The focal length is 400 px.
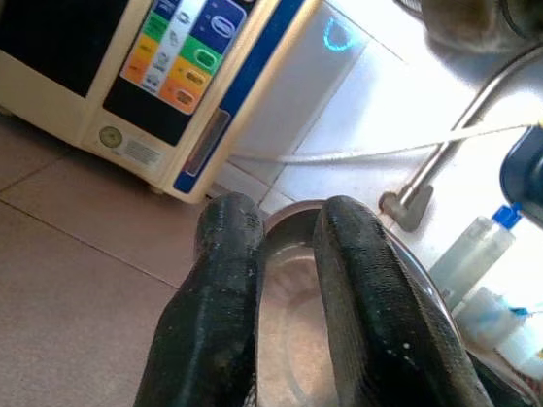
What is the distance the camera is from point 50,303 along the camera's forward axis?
0.211 m

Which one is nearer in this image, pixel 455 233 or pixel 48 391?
pixel 48 391

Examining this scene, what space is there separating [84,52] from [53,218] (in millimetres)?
136

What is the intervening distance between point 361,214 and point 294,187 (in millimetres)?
465

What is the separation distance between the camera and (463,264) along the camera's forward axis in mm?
562

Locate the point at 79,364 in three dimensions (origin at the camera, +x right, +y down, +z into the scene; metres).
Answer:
(-0.095, 0.080, 0.191)

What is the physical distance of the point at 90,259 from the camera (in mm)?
263

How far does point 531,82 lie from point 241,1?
1.397 ft

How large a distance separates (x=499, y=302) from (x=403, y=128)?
30.3cm

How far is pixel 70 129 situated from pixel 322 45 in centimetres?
31.6

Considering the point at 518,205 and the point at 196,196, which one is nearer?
the point at 196,196

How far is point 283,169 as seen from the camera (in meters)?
0.539

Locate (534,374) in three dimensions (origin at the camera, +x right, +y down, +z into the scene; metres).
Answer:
(0.415, 0.270, 0.624)

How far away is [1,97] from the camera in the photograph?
1.031ft

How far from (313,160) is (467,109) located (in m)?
0.219

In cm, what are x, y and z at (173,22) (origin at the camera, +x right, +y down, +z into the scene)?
(-7.8, -14.4, 30.9)

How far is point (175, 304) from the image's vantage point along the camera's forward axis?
63 mm

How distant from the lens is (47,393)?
17.1 centimetres

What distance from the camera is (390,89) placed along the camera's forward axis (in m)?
0.519

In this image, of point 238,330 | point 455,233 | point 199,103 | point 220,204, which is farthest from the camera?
point 455,233

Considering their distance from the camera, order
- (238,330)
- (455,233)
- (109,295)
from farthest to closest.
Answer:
(455,233)
(109,295)
(238,330)

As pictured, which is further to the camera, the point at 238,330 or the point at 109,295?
the point at 109,295

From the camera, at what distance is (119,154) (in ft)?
1.127
